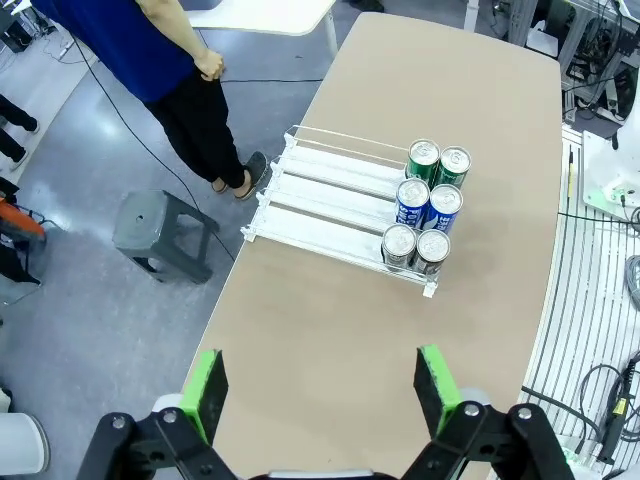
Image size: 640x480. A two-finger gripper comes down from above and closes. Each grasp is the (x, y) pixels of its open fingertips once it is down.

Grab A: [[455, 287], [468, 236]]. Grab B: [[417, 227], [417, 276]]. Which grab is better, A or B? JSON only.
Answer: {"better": "B", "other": "misses"}

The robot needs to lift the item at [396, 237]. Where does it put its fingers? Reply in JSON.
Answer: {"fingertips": [[385, 268], [406, 222]]}

